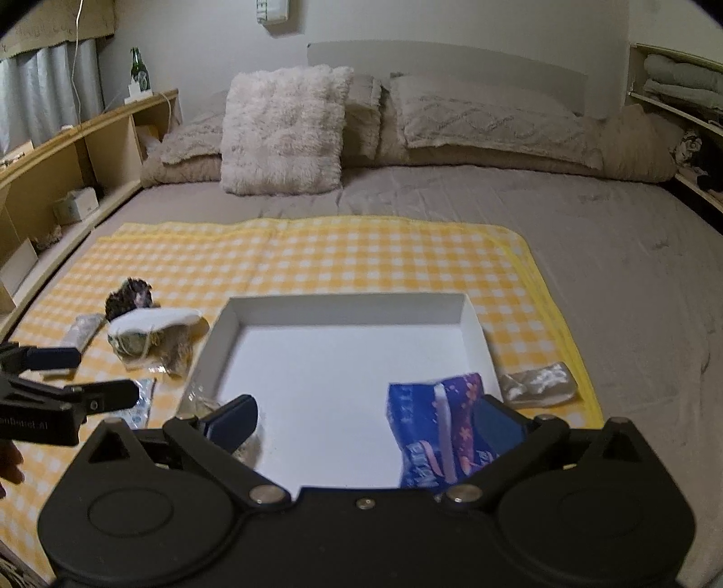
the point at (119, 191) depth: 854 mm
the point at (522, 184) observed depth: 829 mm
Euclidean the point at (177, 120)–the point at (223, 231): 898 mm
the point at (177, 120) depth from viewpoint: 1082 mm
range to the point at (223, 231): 678 mm
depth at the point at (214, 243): 647 mm
